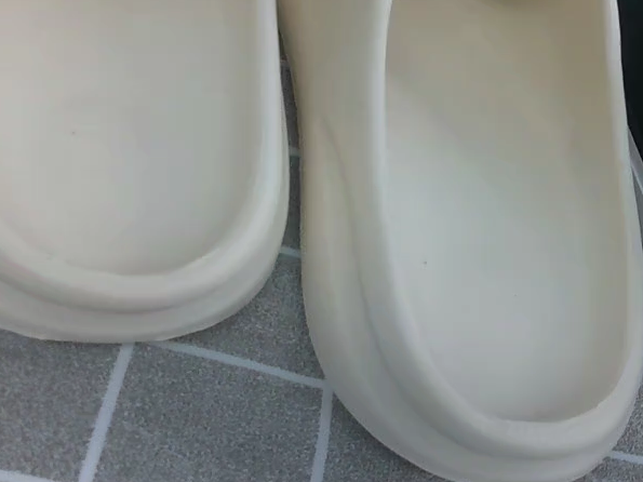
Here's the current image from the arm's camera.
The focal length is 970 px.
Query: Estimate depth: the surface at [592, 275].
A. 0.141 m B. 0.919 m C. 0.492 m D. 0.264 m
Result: D. 0.264 m
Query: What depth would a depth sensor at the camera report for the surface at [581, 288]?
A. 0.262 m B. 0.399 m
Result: A. 0.262 m
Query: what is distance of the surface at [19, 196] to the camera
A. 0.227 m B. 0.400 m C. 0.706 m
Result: A. 0.227 m
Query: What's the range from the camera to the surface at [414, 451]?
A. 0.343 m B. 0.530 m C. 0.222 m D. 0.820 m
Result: C. 0.222 m
